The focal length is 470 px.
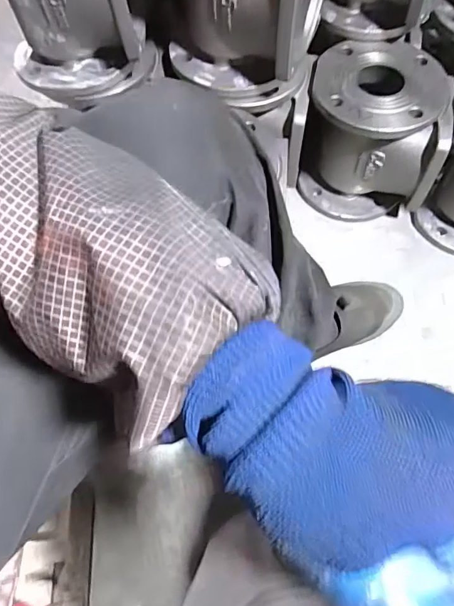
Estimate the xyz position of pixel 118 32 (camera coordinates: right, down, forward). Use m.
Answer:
(-0.134, -0.335, 0.579)

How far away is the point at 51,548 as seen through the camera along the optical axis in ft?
1.76

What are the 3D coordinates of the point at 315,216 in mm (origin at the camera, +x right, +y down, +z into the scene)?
(141, -139, 743)

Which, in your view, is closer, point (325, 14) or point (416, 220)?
point (325, 14)

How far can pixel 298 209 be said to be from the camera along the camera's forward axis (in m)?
0.73

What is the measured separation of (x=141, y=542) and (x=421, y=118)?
63.2cm

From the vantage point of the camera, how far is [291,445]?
0.14 meters

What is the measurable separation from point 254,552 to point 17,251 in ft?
0.52

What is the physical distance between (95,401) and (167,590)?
0.39 meters

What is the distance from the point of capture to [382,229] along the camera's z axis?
29.26 inches

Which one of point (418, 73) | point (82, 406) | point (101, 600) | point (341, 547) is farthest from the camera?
point (418, 73)

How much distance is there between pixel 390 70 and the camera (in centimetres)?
62.9

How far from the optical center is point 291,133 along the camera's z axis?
64.3 centimetres

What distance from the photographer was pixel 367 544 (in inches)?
5.21

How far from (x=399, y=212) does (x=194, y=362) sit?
69.0 cm

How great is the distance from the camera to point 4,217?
0.586ft

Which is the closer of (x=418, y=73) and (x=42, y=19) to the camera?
(x=42, y=19)

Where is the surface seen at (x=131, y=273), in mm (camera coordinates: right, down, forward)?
(-31, -9, 150)

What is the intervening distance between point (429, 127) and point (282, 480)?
0.60m

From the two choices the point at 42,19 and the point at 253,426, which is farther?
the point at 42,19

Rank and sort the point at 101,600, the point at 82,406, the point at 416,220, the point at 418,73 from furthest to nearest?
the point at 416,220, the point at 418,73, the point at 101,600, the point at 82,406

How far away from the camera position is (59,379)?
0.27 m

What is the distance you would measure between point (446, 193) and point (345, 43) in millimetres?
263
